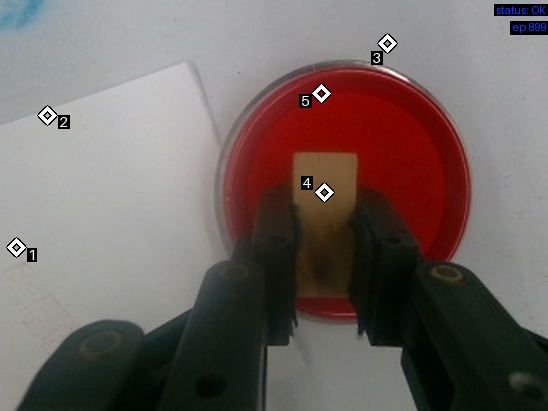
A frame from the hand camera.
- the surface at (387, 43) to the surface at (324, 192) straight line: 6.5 centimeters.
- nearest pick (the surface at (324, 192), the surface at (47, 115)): The surface at (324, 192).
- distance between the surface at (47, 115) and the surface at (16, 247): 4.2 centimeters.
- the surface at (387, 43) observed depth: 12.2 centimeters.
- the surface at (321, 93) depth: 10.9 centimeters.
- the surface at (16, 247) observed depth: 11.9 centimeters.
